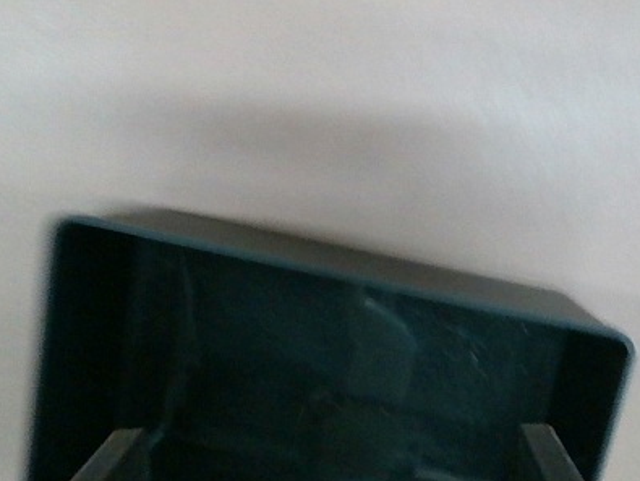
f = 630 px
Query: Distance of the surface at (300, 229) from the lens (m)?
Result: That's 0.434 metres.
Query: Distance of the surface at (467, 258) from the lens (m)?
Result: That's 0.416 metres.
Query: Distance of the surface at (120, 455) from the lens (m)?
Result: That's 0.140 metres.
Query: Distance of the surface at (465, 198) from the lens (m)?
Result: That's 0.408 metres.
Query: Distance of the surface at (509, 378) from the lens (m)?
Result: That's 0.414 metres.
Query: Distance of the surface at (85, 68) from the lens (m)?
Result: That's 0.440 metres.
